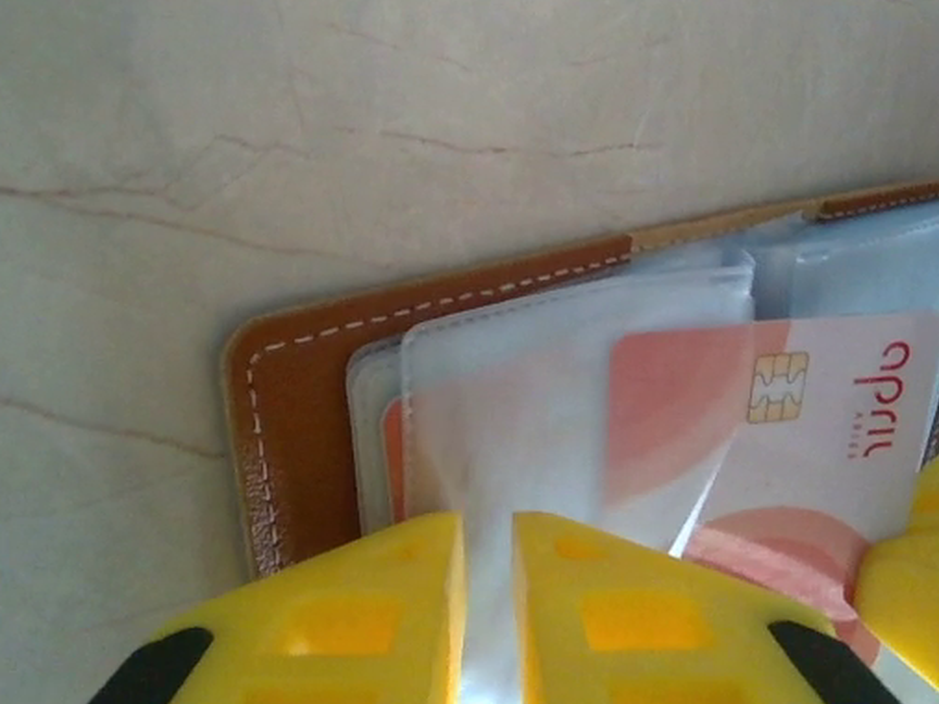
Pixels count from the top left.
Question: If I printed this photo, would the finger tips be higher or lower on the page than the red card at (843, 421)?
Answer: Lower

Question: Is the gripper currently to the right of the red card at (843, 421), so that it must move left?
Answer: No

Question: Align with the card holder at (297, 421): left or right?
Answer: left

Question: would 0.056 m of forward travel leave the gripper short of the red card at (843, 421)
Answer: No

